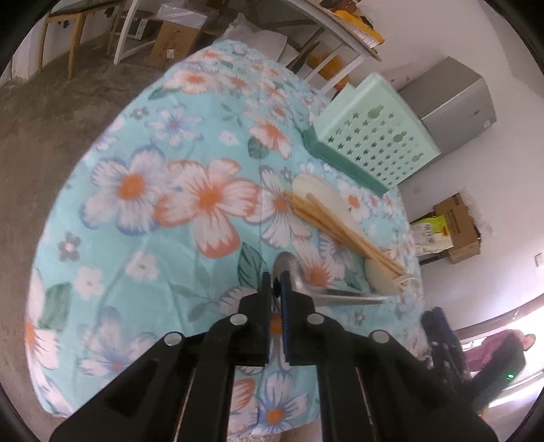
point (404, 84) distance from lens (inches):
55.4
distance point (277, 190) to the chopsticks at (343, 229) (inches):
2.9
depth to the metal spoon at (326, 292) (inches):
5.7
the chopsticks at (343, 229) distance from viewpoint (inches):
7.4
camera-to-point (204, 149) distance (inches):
5.7
